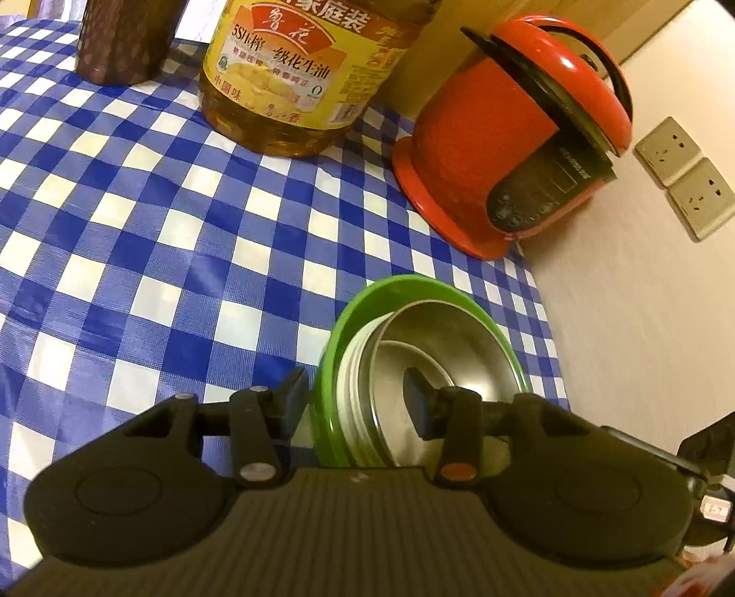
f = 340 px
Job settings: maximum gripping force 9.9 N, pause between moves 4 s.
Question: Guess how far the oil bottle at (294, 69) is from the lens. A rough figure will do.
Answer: 21 centimetres

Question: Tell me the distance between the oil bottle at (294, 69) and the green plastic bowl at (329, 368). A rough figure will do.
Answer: 21 centimetres

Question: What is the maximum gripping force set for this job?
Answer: The maximum gripping force is 9.9 N.

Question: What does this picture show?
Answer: A gripper reaches toward a stack of nested bowls on a checked tablecloth, with a bottle of oil and a red appliance behind.

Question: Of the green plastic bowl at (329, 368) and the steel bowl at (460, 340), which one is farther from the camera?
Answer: The steel bowl

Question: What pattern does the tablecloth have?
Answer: It has a blue and white checked pattern.

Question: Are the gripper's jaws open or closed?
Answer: Open

